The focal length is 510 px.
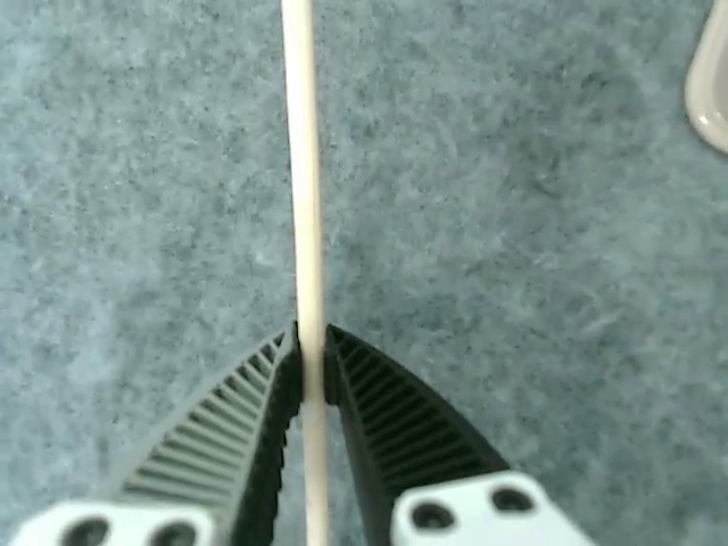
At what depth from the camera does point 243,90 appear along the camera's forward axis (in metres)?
0.150

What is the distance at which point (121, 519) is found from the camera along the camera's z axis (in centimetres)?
6.9

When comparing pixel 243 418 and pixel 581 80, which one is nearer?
pixel 243 418

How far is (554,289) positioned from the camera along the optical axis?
0.499 ft

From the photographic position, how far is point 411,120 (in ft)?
0.501

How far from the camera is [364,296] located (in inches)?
5.87

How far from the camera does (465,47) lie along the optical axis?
15.5 cm

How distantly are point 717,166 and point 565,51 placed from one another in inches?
2.27

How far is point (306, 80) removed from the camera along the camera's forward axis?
10.6 centimetres

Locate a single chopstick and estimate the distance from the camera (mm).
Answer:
(300, 171), 110 mm

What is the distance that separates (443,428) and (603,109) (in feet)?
0.381

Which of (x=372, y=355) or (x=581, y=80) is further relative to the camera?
(x=581, y=80)

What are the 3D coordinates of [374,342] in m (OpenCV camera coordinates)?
(0.003, 0.020, 0.149)

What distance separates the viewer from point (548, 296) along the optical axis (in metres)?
0.152

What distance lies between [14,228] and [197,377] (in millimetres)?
67

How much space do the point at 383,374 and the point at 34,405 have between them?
104 mm

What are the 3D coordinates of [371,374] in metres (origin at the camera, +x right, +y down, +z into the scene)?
(0.002, 0.021, 0.107)
